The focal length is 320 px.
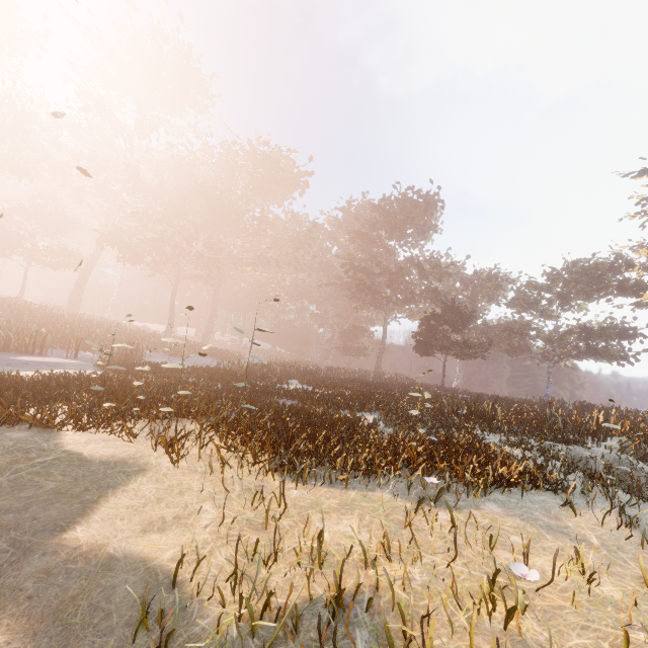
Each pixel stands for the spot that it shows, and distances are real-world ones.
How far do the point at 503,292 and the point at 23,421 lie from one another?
5741 centimetres

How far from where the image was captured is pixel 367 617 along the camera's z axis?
256cm

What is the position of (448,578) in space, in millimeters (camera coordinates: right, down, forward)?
(1156, 2373, 3020)

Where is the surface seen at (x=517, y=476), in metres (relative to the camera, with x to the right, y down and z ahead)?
(3.26, 2.56, 5.45)

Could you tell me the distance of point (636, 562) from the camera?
139 inches

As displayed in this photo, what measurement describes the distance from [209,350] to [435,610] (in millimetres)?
39324

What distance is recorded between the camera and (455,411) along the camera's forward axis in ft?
43.9

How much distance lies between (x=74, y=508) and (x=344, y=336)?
50502 millimetres

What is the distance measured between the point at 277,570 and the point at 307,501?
123 cm

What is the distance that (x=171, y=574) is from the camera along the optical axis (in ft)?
9.25

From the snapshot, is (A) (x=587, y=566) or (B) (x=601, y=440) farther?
(B) (x=601, y=440)

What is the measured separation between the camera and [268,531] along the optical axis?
3508mm

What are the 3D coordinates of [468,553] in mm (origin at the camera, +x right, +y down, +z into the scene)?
(1515, 2408, 3402)

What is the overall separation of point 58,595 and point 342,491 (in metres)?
3.11

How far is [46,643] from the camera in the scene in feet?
7.14

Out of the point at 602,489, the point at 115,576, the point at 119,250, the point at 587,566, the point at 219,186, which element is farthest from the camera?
the point at 219,186

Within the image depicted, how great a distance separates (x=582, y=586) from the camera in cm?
304

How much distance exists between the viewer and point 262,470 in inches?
197

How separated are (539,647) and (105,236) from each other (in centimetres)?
4959

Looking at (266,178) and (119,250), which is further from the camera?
(266,178)

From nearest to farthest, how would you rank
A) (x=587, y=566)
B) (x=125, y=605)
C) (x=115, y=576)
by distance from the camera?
(x=125, y=605), (x=115, y=576), (x=587, y=566)

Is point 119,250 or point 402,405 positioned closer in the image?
point 402,405

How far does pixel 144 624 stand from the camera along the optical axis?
2.27m
